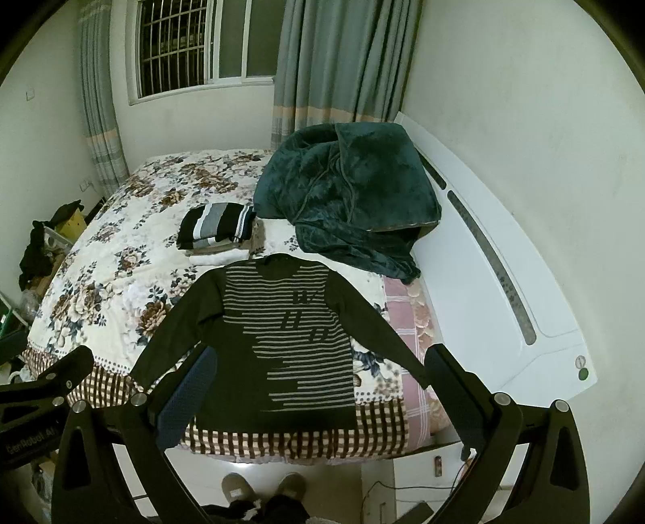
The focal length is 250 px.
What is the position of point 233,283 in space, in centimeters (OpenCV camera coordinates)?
(-30.3, 2.6, 88.5)

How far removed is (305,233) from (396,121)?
3.591ft

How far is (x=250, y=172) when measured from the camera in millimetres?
1333

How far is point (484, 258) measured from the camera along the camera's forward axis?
710 mm

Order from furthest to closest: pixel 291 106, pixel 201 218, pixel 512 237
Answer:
1. pixel 291 106
2. pixel 201 218
3. pixel 512 237

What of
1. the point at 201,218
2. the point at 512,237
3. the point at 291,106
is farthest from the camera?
the point at 291,106

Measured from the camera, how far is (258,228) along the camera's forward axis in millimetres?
1065

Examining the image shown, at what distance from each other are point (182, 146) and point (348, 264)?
167.4cm

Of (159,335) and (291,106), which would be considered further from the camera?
(291,106)

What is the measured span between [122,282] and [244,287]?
0.539 metres

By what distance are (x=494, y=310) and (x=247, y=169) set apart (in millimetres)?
1422

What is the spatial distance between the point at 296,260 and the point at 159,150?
1.693 metres

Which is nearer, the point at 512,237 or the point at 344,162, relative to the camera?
the point at 512,237

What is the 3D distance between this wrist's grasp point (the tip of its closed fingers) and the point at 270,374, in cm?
63.9

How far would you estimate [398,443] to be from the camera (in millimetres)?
594

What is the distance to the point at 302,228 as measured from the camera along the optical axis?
3.499ft

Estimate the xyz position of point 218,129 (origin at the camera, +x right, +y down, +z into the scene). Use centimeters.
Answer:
(-73.7, -110.8, 155.4)

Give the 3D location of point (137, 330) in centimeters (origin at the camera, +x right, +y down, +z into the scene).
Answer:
(-62.9, 19.1, 70.4)

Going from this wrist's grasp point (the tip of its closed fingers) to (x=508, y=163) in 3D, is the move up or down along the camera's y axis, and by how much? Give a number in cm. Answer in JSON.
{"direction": "up", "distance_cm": 41.4}

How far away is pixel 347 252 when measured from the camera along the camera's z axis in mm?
1002

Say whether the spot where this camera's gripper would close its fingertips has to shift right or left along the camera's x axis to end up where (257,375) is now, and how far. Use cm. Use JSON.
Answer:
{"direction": "left", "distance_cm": 17.4}

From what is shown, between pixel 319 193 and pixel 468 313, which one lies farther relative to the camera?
pixel 319 193

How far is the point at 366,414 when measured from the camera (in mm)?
646

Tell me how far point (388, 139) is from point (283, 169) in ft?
1.729

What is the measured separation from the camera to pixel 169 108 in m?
1.354

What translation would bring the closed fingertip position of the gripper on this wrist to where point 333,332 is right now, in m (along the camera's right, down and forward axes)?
(0.055, 0.147, 0.680)

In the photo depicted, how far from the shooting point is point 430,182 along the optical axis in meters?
1.027
